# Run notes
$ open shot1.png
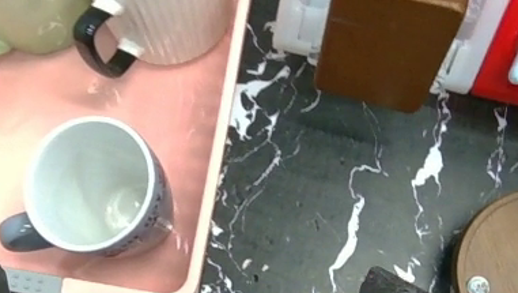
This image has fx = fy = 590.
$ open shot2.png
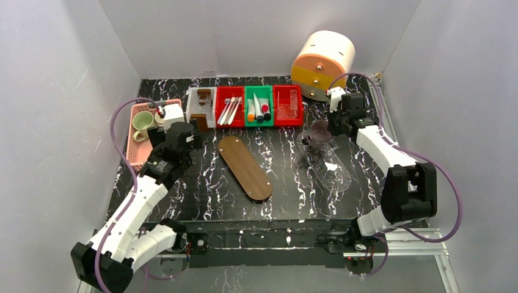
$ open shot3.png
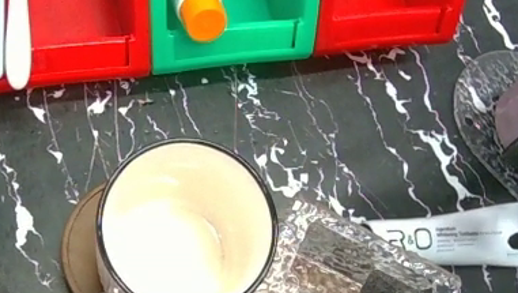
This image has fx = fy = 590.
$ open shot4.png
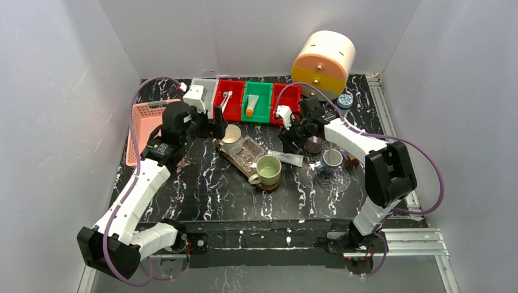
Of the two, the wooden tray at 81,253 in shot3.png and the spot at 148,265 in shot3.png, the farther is the wooden tray at 81,253 in shot3.png.
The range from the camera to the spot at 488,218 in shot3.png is 46.2cm.
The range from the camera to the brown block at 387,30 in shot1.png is 29.5cm.
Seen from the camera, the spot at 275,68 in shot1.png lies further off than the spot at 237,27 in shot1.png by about 8.5cm.
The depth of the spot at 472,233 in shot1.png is 33.4cm.
